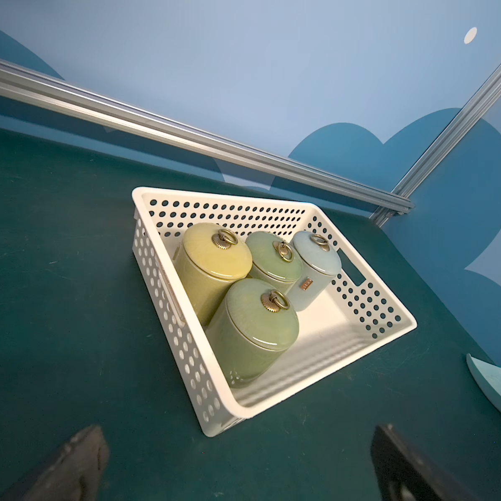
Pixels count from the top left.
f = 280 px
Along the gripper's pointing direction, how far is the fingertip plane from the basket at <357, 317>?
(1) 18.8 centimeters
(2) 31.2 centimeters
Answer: 2
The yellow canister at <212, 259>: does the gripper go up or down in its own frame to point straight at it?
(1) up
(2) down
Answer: 2
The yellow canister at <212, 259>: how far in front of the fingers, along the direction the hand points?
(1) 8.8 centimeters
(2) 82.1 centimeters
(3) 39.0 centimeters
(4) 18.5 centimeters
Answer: 4
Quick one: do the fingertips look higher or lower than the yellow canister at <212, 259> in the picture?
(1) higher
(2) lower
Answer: 2
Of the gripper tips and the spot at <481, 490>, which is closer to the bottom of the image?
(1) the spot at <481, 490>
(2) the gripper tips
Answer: 1
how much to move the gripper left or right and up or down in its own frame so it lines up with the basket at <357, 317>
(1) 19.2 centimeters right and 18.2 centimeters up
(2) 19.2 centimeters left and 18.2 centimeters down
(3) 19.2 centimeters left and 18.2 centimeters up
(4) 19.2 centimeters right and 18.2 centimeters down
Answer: 4
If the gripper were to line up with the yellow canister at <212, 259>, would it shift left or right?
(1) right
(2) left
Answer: 2
